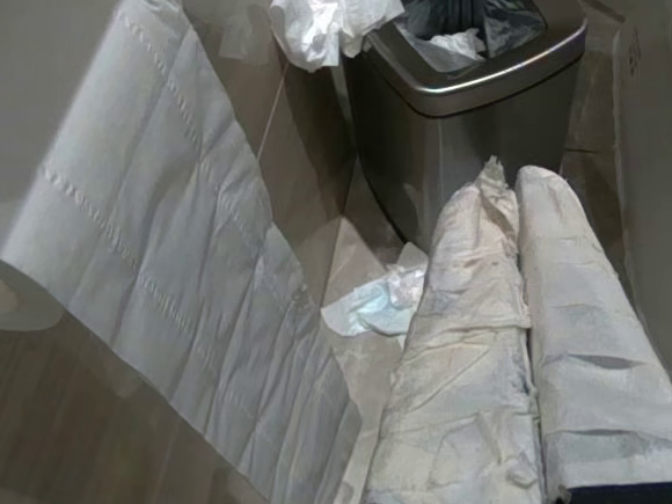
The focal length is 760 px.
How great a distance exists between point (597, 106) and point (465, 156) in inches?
14.67

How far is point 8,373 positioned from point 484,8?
0.566 m

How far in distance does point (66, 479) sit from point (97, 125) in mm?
245

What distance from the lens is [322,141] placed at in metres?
0.792

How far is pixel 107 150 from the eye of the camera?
0.695 feet

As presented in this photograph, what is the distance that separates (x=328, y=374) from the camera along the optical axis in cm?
47.1

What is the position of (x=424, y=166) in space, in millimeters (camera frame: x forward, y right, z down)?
(677, 80, -78)

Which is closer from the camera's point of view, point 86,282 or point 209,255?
point 86,282

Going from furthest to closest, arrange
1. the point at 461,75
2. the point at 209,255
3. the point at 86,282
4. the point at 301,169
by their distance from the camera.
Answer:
1. the point at 301,169
2. the point at 461,75
3. the point at 209,255
4. the point at 86,282

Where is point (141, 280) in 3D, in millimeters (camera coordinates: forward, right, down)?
(236, -58, 9)

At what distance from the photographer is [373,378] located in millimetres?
795

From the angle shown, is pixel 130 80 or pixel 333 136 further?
pixel 333 136

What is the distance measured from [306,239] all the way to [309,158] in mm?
83

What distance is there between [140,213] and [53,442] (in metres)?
0.193

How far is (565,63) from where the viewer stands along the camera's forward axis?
602 millimetres

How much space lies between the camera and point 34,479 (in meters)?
0.367

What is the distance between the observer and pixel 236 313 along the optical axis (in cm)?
31.8

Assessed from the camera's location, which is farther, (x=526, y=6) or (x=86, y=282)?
(x=526, y=6)

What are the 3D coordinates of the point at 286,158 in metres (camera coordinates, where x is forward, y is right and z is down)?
(0.689, -0.043, -0.085)

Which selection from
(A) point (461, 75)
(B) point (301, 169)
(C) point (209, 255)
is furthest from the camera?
(B) point (301, 169)

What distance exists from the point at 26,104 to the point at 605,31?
0.958 meters

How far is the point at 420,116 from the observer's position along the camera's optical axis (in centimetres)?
61.7

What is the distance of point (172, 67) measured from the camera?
9.46 inches
